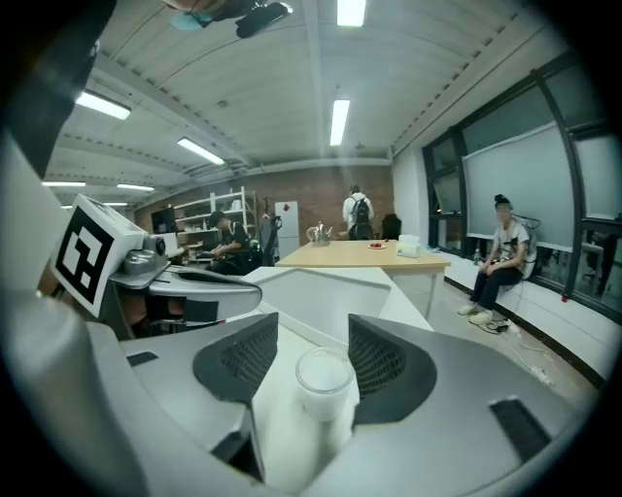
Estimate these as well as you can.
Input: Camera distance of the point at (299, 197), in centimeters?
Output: 401.4 cm
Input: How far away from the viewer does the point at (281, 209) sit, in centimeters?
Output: 346.8 cm
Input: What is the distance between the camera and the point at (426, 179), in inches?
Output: 99.1 in
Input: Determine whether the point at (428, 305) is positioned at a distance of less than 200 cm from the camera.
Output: Yes
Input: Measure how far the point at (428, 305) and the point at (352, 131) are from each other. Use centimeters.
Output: 338.9 cm
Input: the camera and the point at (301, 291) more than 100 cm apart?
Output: No
